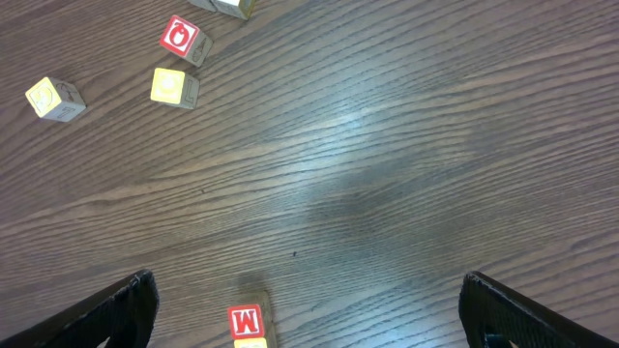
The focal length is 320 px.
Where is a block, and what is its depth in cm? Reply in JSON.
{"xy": [54, 98], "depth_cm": 30.0}
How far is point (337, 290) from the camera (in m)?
0.30
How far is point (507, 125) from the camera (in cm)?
27.4
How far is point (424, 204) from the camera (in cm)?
28.5
